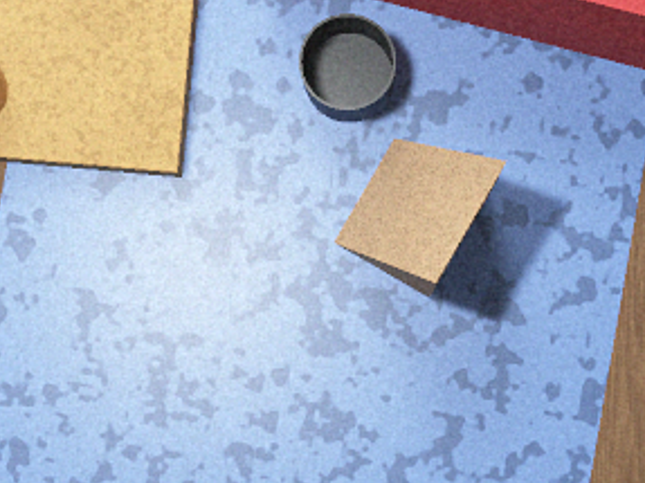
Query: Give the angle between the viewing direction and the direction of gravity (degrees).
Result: roughly 6°
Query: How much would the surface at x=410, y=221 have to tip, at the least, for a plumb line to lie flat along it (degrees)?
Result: roughly 28°
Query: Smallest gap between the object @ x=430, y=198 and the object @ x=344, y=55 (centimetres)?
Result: roughly 1.3 cm
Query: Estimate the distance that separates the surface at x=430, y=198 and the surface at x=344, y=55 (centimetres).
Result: roughly 9.1 cm
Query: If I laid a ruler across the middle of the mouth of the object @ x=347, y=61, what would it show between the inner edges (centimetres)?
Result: roughly 3.7 cm
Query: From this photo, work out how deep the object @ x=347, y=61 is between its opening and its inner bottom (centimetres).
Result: roughly 2.6 cm
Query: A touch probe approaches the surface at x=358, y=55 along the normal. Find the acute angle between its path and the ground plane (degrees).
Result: roughly 90°
